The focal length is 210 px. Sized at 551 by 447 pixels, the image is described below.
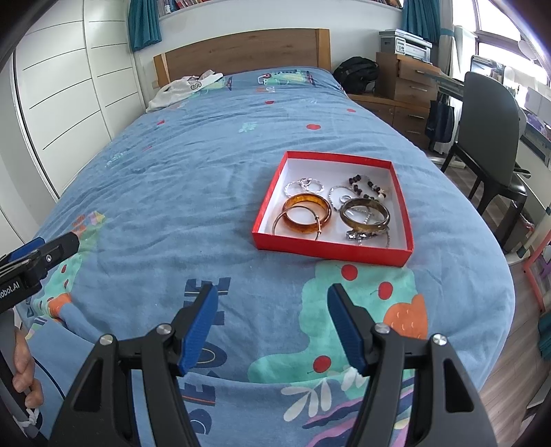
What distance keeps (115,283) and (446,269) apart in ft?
1.590

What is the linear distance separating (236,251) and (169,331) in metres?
0.211

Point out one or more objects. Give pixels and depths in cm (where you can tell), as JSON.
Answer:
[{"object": "red tray", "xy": [331, 248], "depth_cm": 24.6}, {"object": "brown bangle", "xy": [365, 215]}, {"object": "thin gold hoop", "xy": [299, 224]}, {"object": "bed", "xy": [193, 193], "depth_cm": 37.6}]

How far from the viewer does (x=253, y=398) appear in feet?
0.542

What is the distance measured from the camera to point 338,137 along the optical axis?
1.608 ft

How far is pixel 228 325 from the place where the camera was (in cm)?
21.8

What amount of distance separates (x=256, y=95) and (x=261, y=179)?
0.852m

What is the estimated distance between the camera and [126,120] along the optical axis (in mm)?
1357

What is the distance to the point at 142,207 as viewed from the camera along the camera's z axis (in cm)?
37.5

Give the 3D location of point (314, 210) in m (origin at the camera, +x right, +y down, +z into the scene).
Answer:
(0.065, -0.032, 0.322)

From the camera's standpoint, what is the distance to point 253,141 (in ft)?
1.682

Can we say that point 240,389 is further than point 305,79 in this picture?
No

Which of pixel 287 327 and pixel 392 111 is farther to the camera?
pixel 392 111

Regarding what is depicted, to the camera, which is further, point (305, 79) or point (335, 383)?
point (305, 79)

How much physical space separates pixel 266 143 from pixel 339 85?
120.6 centimetres

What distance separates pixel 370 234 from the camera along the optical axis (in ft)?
0.918

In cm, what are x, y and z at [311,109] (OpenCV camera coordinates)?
(15.1, -47.3, 70.9)

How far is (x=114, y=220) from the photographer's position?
361 mm
